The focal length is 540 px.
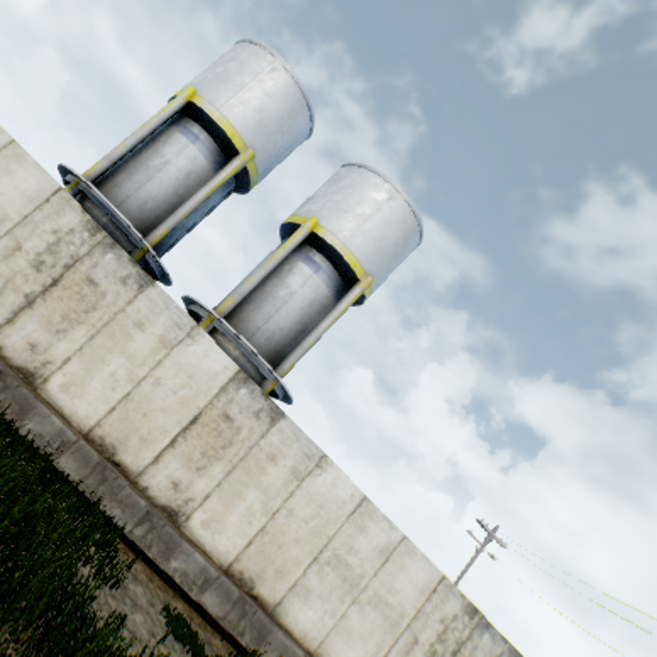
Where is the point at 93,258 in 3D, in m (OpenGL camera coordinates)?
(-4.49, 1.35, -9.88)

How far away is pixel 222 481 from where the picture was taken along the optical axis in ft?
34.2

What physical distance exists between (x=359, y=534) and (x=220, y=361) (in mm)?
4509

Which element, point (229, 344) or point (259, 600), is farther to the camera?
point (229, 344)

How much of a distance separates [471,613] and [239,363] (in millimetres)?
9076

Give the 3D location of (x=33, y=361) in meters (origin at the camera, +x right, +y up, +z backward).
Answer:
(-5.40, -0.60, -9.41)

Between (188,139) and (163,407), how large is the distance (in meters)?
10.2

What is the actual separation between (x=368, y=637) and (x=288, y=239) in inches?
445

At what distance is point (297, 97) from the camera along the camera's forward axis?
58.8 feet

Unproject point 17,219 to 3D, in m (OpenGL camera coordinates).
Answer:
(-5.79, 2.04, -9.48)

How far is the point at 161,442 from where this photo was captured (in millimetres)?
10081

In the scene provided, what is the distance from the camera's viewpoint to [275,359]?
692 inches

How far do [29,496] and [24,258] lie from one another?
4.87 m

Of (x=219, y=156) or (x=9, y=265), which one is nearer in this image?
(x=9, y=265)

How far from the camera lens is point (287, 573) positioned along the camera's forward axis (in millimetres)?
10708

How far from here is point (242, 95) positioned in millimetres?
17014

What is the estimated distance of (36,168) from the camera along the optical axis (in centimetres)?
964

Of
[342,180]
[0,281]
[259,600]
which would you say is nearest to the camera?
[0,281]

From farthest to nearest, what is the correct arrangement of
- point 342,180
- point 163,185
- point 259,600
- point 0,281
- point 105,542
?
1. point 342,180
2. point 163,185
3. point 259,600
4. point 0,281
5. point 105,542

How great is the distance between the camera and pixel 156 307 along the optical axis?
1021 centimetres

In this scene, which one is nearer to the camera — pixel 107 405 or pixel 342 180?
pixel 107 405

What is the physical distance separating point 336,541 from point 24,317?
7.41 m

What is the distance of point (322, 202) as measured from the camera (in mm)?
18475
